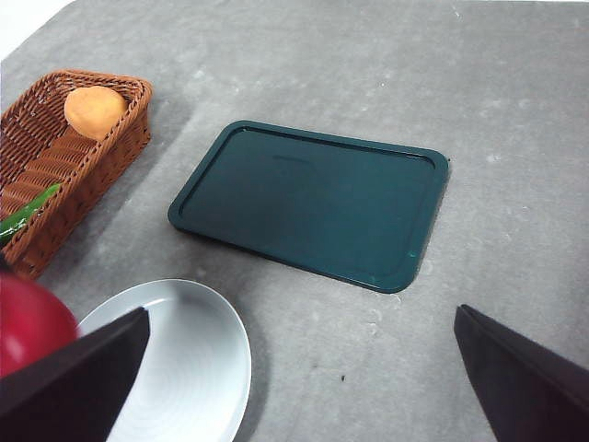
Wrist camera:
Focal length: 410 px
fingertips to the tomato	11.4cm
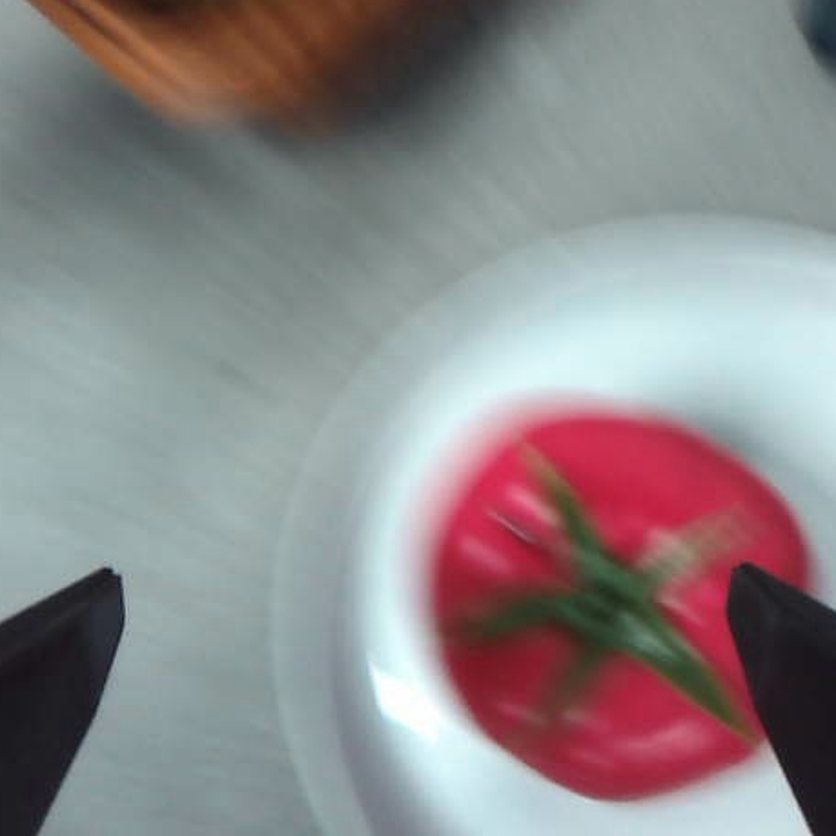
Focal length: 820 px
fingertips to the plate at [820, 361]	13.3cm
